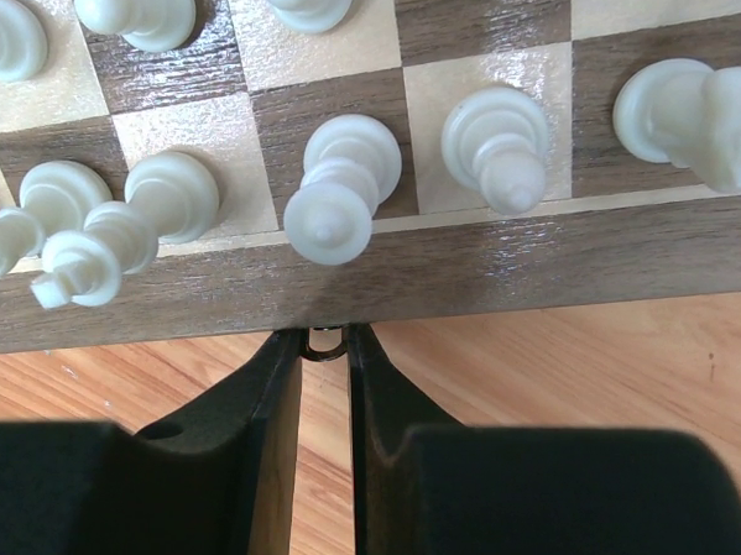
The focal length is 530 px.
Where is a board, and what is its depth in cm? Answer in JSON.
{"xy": [631, 235], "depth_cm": 10.9}
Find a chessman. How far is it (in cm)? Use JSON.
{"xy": [693, 124], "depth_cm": 8.4}
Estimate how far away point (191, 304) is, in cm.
12.9
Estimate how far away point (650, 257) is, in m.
0.11
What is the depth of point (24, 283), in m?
0.13
